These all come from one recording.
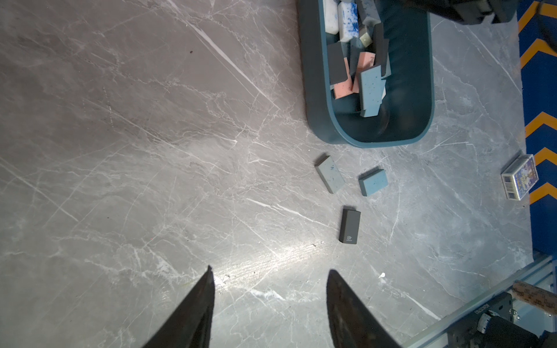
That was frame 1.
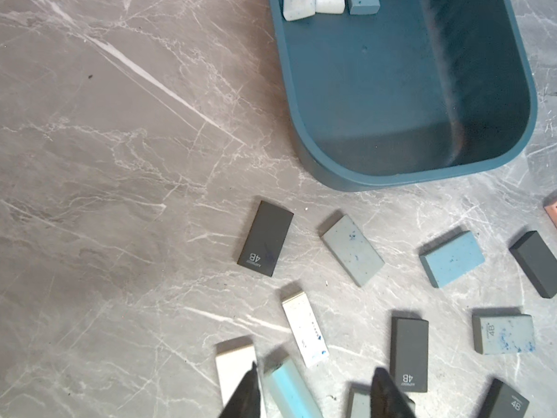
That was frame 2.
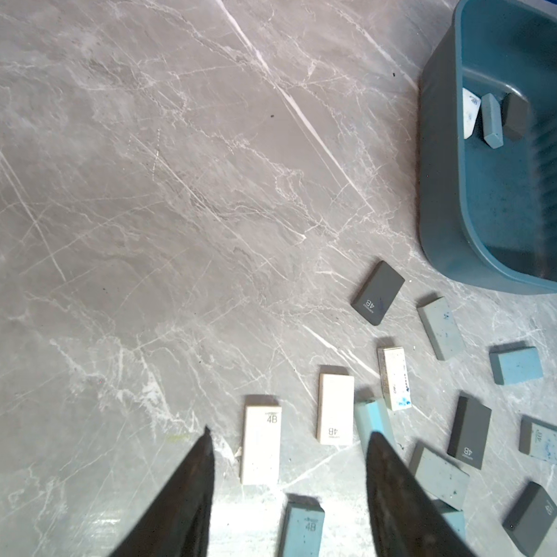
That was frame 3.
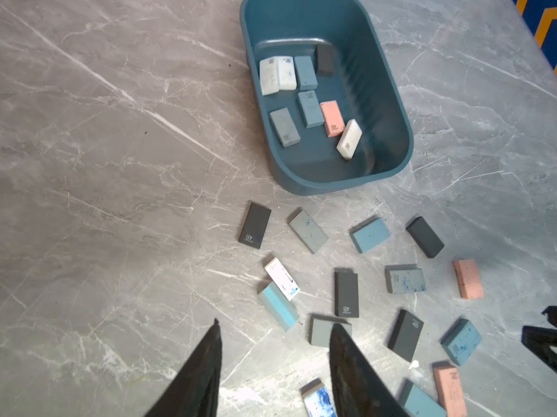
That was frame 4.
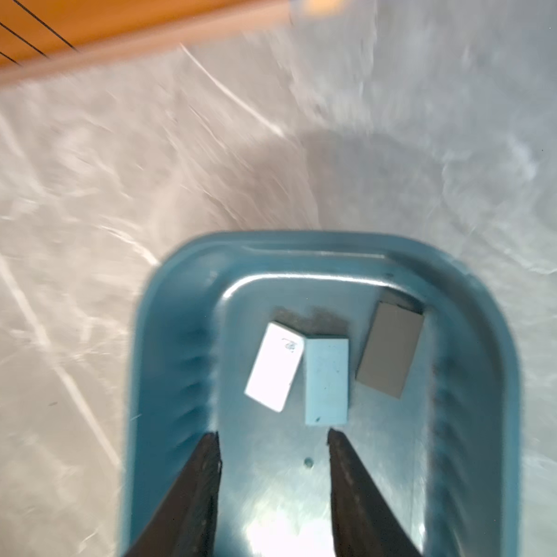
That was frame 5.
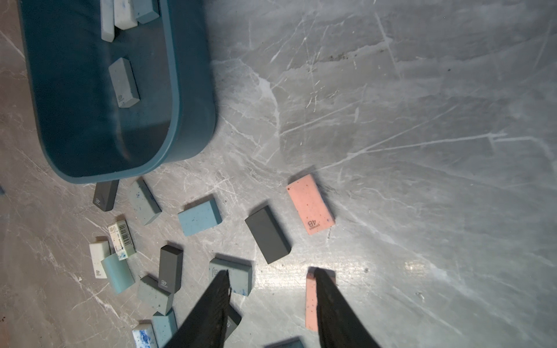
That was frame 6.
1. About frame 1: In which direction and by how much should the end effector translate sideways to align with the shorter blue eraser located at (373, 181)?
Right by 15.1 centimetres
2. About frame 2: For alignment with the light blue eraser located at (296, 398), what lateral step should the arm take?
Left by 1.4 centimetres
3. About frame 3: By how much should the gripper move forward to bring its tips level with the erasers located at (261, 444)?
7.4 centimetres
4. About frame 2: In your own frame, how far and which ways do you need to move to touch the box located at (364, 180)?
Right by 2.6 centimetres, up by 2.1 centimetres, forward by 10.0 centimetres
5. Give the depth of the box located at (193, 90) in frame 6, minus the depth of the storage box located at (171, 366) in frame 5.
-2.5 centimetres
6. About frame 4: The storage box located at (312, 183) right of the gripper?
Yes
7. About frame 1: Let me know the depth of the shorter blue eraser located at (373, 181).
29.1 centimetres
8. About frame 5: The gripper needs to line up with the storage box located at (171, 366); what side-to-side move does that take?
Left by 5.9 centimetres
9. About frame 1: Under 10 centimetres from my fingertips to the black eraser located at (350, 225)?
No
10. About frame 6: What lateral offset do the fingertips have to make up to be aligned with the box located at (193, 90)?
Left by 6.2 centimetres
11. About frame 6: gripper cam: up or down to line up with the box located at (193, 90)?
Up
